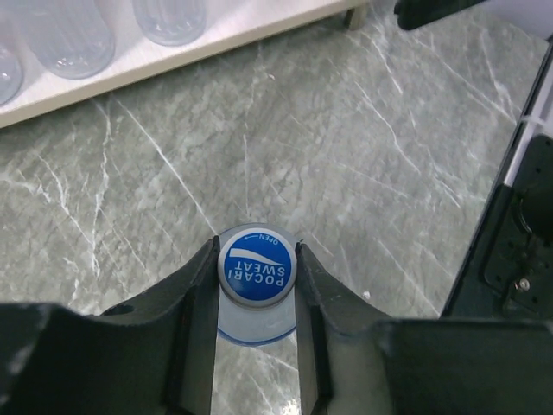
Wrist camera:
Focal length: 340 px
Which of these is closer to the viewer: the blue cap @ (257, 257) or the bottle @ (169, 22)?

the blue cap

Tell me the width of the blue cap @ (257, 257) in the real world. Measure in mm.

~28 mm

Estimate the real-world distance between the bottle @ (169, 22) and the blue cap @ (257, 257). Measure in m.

~0.263 m

